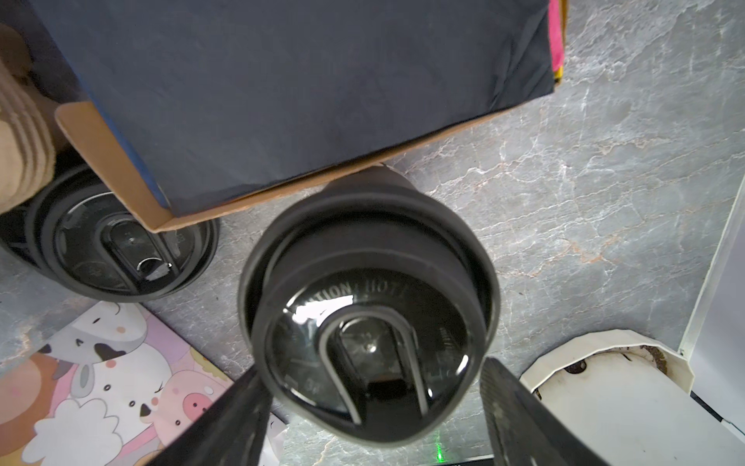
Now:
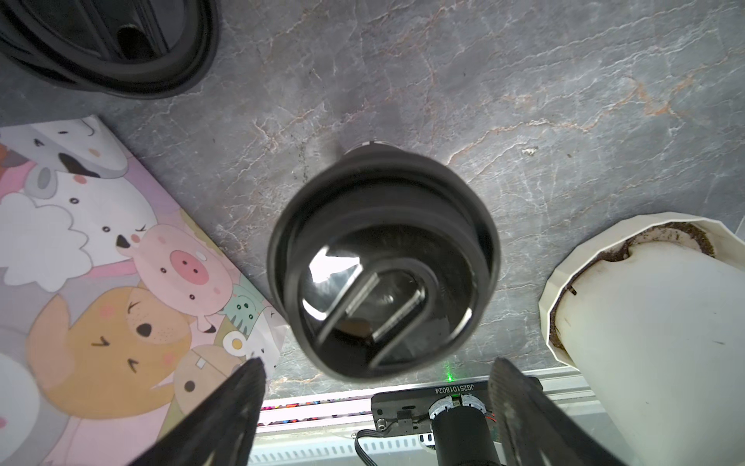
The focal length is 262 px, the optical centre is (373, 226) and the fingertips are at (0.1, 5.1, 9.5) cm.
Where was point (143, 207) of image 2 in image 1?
[160, 365]
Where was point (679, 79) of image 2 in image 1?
[606, 237]
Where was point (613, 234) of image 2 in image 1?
[570, 348]
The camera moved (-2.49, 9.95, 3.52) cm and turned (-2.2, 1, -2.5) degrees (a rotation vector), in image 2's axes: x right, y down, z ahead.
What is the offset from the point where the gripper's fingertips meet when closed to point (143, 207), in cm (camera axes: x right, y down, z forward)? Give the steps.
In image 1: (160, 365)
Lens distortion: small, but non-square pixels can throw off triangulation
Depth by eye ≈ 17.4 cm
Right of the camera = (x - centre x) · depth / focal length = (143 - 373) · 17.4 / 262 = -15.3 cm
Down from the camera = (y - centre y) · depth / focal length = (207 - 226) · 17.4 / 262 = -1.3 cm
Offset = (right, down, depth) - fingertips = (-15.3, -1.3, 17.4) - (0.1, 5.1, 9.5) = (-15.4, -6.4, 7.9) cm
Between the fingers? no
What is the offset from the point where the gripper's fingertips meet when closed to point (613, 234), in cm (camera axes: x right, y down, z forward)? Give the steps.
In image 1: (570, 348)
Lens distortion: small
Corrected for the turn = (570, 348) rotated by (2.2, -1, 2.5) degrees = (555, 343)
Parallax in y = 343 - 234 = 109 px
Pixels from centre = 343 - 226 = 117 px
Depth = (focal length · move down - pixels from centre · move ahead) / parallax = (262 · 9.95 - 117 · 3.52) / 109 = (2606.9 - 411.84) / 109 = 2195.06 / 109 = 20.1 cm
Right of the camera = (x - centre x) · depth / focal length = (613 - 373) · 20.1 / 262 = 18.4 cm
Down from the camera = (y - centre y) · depth / focal length = (234 - 226) · 20.1 / 262 = 0.6 cm
Offset = (right, down, depth) - fingertips = (18.4, 0.6, 20.1) - (0.1, 5.1, 9.5) = (18.3, -4.5, 10.6) cm
Between the fingers? no
